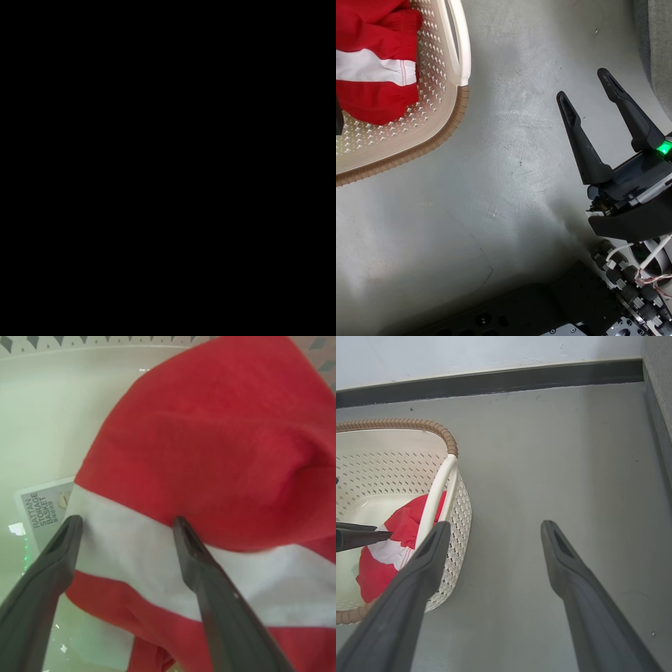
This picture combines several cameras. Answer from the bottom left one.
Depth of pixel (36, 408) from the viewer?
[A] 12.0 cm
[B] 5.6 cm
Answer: [A]
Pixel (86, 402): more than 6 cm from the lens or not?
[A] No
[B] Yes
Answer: [B]
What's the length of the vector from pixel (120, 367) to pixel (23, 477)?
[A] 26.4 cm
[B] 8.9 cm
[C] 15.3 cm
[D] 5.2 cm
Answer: [B]
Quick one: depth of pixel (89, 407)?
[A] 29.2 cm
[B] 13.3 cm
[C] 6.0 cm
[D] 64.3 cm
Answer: [B]
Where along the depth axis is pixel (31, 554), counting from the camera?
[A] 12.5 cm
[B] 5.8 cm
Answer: [A]
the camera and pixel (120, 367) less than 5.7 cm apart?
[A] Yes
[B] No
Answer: [B]
